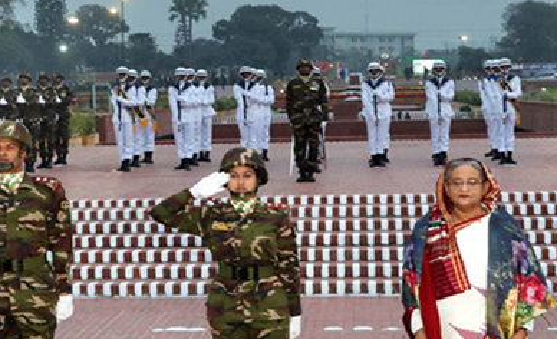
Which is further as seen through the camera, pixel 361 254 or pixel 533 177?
pixel 533 177

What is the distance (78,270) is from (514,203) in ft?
17.7

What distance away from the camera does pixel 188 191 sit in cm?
584

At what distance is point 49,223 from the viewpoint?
6022 mm

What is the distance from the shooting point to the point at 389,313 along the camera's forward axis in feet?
34.5

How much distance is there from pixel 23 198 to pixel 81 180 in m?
11.5

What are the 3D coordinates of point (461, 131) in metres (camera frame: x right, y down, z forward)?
(5.10, -1.06, 31.11)

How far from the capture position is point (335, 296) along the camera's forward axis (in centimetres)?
1152

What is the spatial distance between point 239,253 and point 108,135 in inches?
917

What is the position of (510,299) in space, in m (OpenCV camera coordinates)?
(1.04, 0.59, 5.01)

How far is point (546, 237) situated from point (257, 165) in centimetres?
789

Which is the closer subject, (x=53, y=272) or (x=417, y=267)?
(x=417, y=267)

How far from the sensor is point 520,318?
5051mm

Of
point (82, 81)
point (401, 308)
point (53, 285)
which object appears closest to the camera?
point (53, 285)

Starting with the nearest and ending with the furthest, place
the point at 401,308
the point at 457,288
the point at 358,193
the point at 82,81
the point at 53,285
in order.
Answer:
the point at 457,288
the point at 53,285
the point at 401,308
the point at 358,193
the point at 82,81

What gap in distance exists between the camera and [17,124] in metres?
5.95

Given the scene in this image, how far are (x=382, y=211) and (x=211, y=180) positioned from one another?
831cm

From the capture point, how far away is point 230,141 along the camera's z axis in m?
29.0

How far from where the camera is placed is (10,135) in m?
5.90

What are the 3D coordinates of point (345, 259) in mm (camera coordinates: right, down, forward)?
(768, 1034, 12747)

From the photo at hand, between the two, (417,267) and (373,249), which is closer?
(417,267)

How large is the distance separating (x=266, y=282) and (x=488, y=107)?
43.8 feet

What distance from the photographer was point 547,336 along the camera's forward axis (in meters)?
9.24
